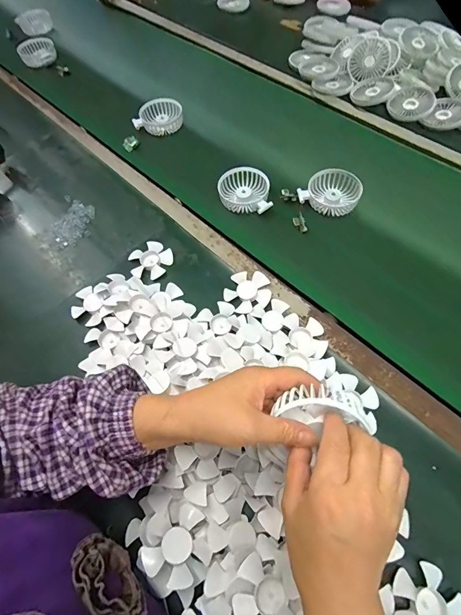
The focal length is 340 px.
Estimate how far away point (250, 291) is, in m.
0.506
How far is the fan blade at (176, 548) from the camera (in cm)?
34.5
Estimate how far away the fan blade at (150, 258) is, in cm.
55.5
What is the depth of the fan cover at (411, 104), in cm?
69.9
